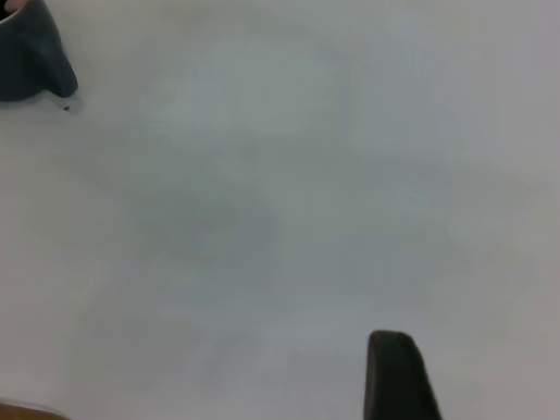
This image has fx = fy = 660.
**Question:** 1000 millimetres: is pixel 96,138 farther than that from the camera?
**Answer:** No

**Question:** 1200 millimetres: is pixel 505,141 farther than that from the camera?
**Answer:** No

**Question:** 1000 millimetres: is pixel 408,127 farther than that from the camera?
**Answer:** No

